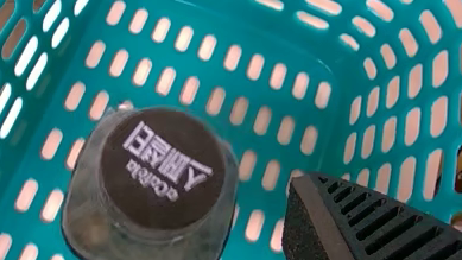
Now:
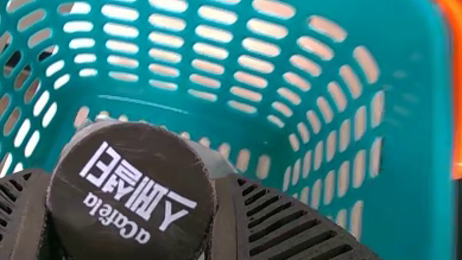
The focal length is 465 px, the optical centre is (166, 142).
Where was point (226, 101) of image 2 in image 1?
[294, 11]
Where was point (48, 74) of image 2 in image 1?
out of view
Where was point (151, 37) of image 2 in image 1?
out of view
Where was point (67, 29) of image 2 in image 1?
out of view
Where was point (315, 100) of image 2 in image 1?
[417, 15]
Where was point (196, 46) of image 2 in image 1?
out of view
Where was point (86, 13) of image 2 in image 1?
out of view
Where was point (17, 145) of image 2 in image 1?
[44, 30]
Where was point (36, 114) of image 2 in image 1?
out of view
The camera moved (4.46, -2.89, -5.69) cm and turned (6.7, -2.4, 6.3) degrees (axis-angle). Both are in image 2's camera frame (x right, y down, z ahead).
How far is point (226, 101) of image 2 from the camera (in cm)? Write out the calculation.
In image 1: (294, 11)
Lens distortion: small
Without the rotation = (294, 11) rotated by (-6.7, 2.4, -6.3) degrees = (299, 53)
Parallax in x = 299 - 226 = 73 px
Pixels from centre = 299 - 166 = 133 px
Depth = (focal length · move right - pixels from centre · move ahead) / parallax = (465 · 4.46 - 133 · (-5.69)) / 73 = (2073.9 - (-756.77)) / 73 = 2830.67 / 73 = 38.8 cm
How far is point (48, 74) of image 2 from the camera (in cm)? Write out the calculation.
In image 1: out of view, so can't triangulate
Depth ≈ 36.2 cm
